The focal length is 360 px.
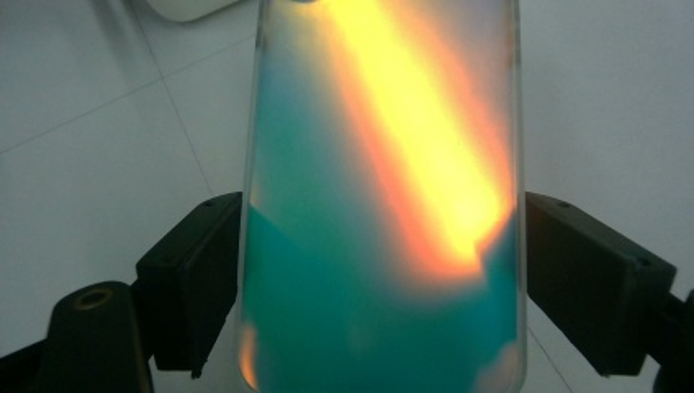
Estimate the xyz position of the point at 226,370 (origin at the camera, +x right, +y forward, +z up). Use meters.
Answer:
(-0.045, 0.134, -0.066)

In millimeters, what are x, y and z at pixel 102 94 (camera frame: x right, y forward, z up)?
(-131, 190, 55)

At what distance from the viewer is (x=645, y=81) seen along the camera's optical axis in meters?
0.173

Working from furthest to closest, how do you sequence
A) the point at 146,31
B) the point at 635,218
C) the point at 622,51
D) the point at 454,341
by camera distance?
the point at 146,31 → the point at 622,51 → the point at 635,218 → the point at 454,341

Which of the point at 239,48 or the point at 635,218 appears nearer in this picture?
the point at 635,218

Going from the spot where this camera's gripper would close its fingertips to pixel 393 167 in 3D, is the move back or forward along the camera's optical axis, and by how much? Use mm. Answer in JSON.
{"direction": "back", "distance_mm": 29}

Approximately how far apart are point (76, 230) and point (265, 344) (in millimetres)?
139

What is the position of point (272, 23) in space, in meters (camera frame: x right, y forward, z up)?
(-0.018, 0.089, 0.043)

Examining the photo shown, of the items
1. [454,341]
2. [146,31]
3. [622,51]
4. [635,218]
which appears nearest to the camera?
[454,341]

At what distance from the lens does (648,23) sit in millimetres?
183

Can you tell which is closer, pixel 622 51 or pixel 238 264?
pixel 238 264

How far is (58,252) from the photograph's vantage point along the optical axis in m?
0.162

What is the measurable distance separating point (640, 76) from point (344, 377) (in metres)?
0.200

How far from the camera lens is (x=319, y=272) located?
8.0cm

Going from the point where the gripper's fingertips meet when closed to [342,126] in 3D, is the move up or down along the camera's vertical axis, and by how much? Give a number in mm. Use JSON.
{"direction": "up", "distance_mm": 23}

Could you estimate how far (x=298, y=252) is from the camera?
8.1 centimetres

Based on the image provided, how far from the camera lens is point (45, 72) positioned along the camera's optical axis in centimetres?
19.7

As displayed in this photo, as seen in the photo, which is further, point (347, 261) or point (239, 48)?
point (239, 48)

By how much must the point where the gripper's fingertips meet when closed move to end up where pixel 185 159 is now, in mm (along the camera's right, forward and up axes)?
(-87, 62, 24)

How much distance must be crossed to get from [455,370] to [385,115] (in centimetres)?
6.0

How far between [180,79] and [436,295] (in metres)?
0.177

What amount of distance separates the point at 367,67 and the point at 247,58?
128 millimetres

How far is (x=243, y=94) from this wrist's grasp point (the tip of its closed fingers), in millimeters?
112

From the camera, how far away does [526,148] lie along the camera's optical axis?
165 millimetres

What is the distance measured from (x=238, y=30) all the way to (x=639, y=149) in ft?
0.690

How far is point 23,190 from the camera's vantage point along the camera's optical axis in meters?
0.174

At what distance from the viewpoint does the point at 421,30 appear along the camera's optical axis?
8.7 cm
